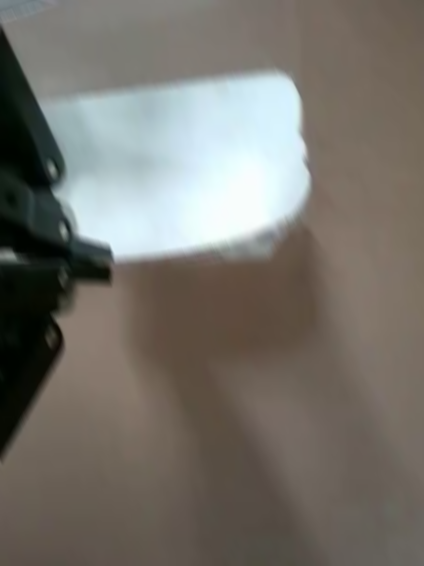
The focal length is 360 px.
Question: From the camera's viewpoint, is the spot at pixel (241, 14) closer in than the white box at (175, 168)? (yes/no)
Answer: no

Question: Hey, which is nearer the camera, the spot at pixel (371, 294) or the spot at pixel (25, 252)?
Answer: the spot at pixel (25, 252)

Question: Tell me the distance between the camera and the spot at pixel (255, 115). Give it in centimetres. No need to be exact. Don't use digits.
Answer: nineteen centimetres

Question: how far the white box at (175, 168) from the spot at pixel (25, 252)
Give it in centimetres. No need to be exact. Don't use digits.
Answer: ten centimetres

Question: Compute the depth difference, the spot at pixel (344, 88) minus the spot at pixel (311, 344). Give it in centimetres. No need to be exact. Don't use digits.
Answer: six centimetres

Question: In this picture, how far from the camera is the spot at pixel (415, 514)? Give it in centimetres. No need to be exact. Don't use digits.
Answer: twenty-one centimetres

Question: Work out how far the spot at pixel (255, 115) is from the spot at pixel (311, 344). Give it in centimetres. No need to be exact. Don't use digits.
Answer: fifteen centimetres

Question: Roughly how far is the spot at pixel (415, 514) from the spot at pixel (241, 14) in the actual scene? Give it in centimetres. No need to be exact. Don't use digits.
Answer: forty-five centimetres

